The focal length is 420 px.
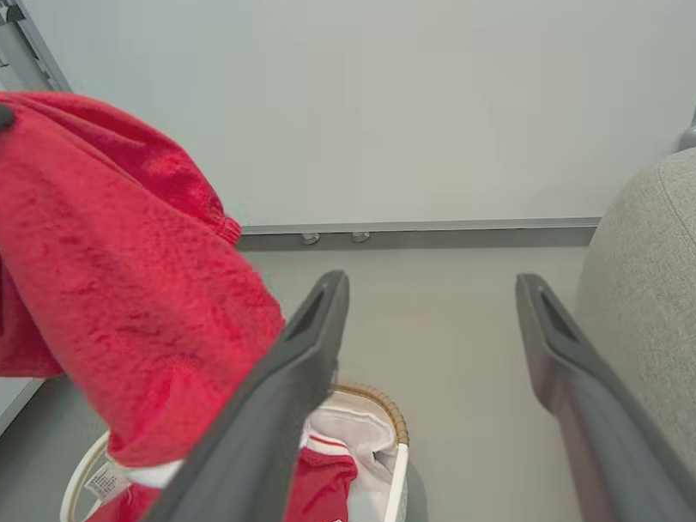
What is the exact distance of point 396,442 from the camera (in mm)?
400

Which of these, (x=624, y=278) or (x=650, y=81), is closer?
(x=624, y=278)

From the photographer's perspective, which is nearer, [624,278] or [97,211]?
[97,211]

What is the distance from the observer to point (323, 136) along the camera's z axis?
680 millimetres

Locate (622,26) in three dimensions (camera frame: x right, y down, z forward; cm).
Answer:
(34.2, -29.6, 46.8)

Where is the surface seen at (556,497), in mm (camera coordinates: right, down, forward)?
(231, 265, 440)

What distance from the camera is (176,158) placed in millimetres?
254

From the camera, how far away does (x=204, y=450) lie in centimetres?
6.9

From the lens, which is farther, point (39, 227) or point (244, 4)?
point (244, 4)

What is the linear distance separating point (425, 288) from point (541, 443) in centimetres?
31.2

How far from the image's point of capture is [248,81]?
2.129 feet

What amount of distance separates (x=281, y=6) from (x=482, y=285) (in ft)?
1.688

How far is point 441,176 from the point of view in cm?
67.3

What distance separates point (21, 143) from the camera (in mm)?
197

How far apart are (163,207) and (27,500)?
2.021 ft

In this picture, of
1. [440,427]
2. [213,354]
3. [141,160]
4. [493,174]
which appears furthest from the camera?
[493,174]

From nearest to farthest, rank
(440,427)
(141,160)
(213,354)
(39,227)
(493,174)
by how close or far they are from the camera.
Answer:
(39,227)
(213,354)
(141,160)
(440,427)
(493,174)

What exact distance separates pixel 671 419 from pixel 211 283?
10.53 inches

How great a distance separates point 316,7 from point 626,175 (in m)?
0.515

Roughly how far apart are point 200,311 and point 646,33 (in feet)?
1.960

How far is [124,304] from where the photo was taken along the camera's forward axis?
0.207m

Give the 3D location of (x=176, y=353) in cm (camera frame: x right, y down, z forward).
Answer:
(-8.1, 4.4, 21.7)

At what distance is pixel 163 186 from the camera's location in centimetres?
25.0
